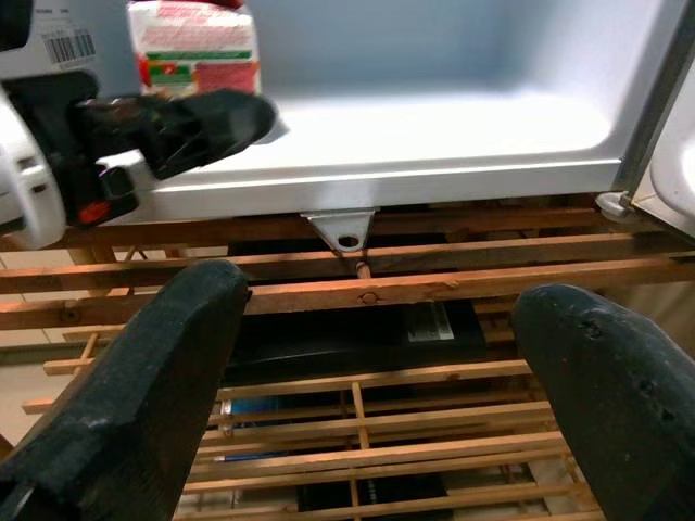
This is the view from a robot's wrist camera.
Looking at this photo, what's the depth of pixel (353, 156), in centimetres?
About 26.5 centimetres.
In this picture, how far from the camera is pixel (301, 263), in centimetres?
About 24.9 centimetres.
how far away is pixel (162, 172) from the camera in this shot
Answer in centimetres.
About 16.4 centimetres.
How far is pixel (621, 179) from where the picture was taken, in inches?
About 10.8 inches.
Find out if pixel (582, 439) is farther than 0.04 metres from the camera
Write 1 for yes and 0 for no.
1
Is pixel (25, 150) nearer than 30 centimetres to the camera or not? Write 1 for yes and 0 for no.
1
